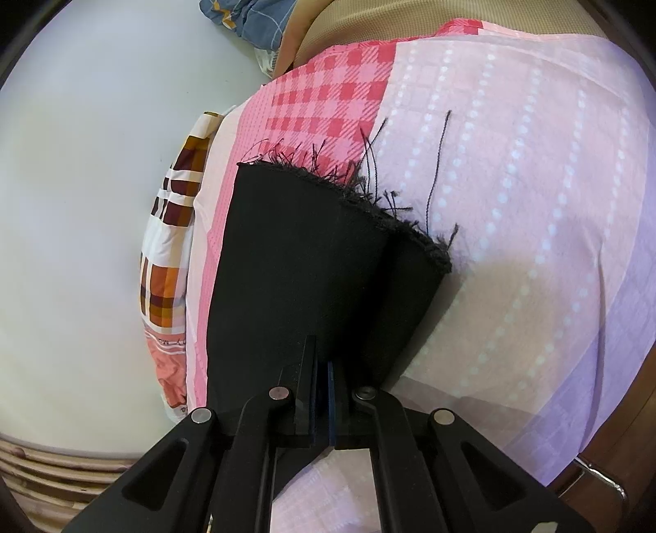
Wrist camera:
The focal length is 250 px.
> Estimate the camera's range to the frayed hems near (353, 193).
0.118 metres.
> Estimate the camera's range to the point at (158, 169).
0.517 metres.
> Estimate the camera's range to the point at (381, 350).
0.099 metres.
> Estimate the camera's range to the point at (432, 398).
0.085 metres.
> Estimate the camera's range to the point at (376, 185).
0.107 metres.
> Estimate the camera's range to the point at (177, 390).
0.699 metres.
